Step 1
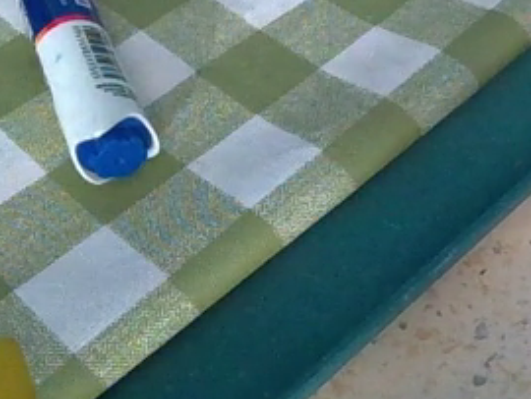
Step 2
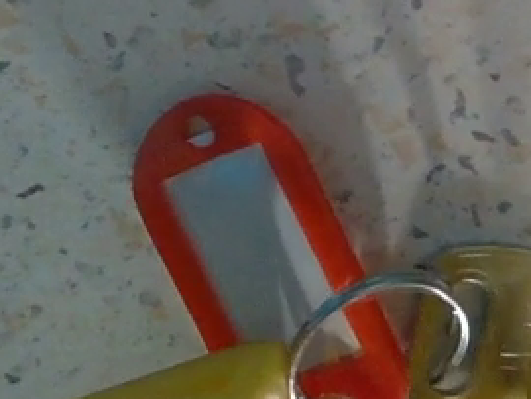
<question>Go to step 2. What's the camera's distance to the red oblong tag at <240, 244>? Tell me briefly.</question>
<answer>It's about 9.7 cm away.</answer>
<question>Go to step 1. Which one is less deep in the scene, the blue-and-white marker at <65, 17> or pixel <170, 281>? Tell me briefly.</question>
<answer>Closer: pixel <170, 281></answer>
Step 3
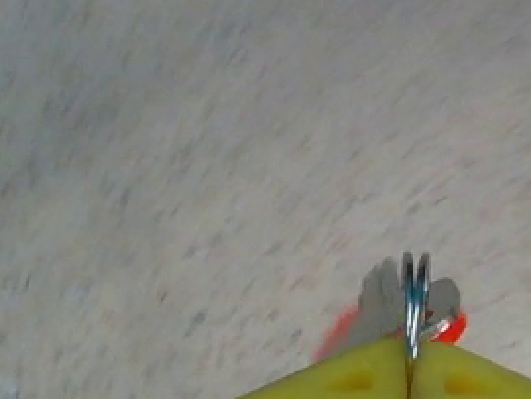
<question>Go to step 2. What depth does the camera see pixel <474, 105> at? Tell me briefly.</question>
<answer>Pixel <474, 105> sits about 9.2 cm away.</answer>
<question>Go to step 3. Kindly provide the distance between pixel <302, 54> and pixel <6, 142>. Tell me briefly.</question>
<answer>It's about 12.7 cm.</answer>
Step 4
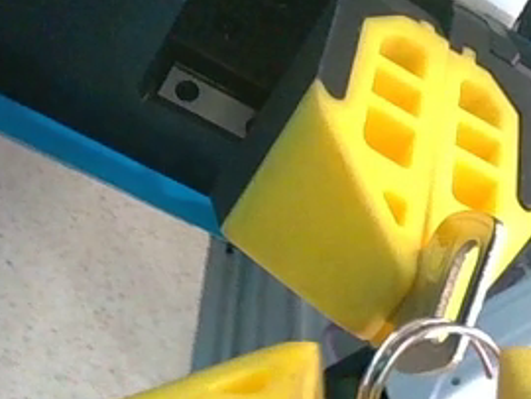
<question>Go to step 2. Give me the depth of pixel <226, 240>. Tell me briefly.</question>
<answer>Maybe 9.7 cm.</answer>
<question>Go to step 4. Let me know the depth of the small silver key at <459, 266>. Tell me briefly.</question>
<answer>I'd estimate 11.2 cm.</answer>
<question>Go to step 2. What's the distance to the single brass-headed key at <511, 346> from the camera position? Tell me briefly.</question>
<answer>Close to 9.7 cm.</answer>
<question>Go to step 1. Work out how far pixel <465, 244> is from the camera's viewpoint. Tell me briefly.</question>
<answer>It's roughly 17.7 cm from the lens.</answer>
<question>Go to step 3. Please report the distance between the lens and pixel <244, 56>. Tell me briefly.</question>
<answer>About 33.9 cm from the camera.</answer>
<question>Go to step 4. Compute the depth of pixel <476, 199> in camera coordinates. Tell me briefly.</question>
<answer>About 14.0 cm from the camera.</answer>
